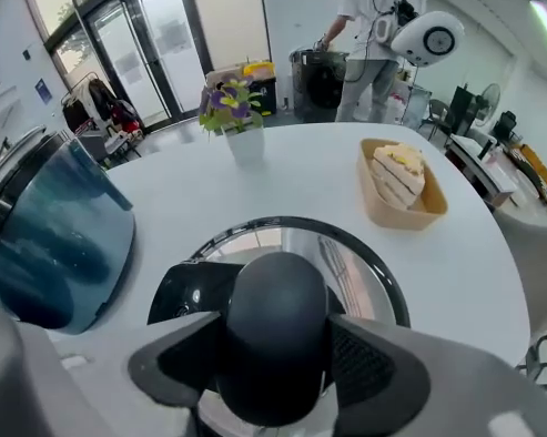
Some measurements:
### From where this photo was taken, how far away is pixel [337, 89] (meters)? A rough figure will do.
Approximately 1.60 m.

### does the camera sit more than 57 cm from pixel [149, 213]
nope

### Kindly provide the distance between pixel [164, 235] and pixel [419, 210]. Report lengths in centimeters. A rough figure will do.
I'd say 41 cm.

